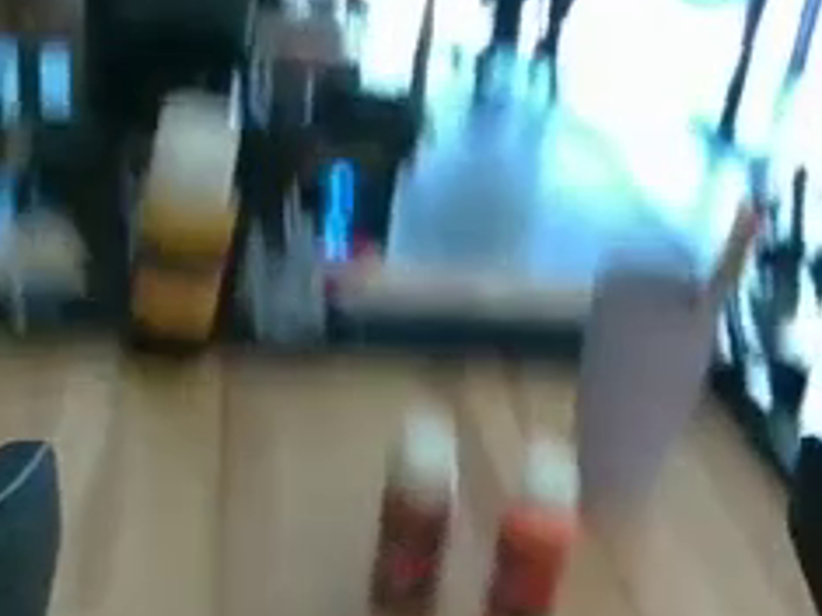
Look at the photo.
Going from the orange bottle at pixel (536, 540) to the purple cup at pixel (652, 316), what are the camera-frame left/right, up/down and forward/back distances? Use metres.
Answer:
right 0.082, up 0.100, forward 0.109
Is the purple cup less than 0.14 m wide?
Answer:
Yes
